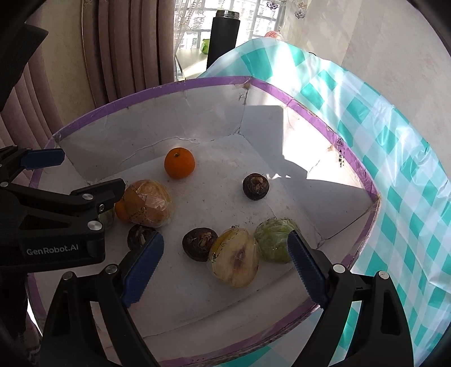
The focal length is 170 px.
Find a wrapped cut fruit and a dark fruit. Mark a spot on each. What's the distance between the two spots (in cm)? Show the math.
Wrapped cut fruit: at (235, 258), depth ≈ 16.2 cm
Dark fruit: at (199, 244), depth ≈ 17.6 cm
Offset across the image ≈ 3.8 cm
Depth offset = 17.6 - 16.2 = 1.4 cm
Total distance = √(offset across the image² + depth offset²) = √(3.8² + 1.4²) = 4.0 cm
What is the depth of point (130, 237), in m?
0.172
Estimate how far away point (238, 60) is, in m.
0.217
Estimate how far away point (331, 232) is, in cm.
19.3
